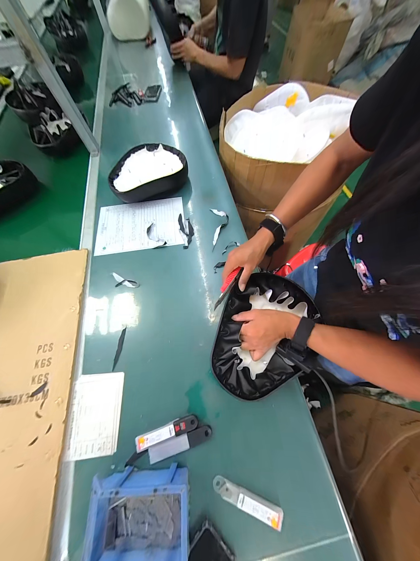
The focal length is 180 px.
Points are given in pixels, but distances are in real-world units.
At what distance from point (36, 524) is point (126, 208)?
76.9cm

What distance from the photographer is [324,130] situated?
0.72 meters

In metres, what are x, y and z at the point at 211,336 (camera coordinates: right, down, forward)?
(0.004, 0.143, 0.454)

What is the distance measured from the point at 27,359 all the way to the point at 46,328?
7.6cm

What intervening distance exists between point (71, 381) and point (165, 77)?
1.91m

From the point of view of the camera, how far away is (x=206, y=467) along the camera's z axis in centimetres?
34.8

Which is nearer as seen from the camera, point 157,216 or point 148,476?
point 148,476

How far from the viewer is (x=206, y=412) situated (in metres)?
0.39

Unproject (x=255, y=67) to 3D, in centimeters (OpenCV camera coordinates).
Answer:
(29.1, -136.3, 113.8)

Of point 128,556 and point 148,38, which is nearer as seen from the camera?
point 128,556

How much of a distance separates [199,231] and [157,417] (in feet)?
1.66

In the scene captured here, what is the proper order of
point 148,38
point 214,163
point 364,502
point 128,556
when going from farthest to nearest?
point 148,38, point 214,163, point 364,502, point 128,556

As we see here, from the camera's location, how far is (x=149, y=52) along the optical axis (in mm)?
1209

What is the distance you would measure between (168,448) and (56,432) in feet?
0.78

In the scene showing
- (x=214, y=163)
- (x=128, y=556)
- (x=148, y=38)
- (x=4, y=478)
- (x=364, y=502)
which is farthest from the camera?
(x=148, y=38)

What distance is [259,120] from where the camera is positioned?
2.376 ft

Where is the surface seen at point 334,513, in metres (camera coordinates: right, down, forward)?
(0.224, 0.419, 0.320)

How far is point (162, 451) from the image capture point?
35.2 cm

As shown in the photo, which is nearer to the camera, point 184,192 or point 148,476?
point 148,476

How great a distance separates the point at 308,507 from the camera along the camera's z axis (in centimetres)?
32.5

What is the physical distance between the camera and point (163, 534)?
0.31m

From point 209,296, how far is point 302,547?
482mm

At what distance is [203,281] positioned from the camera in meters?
0.51
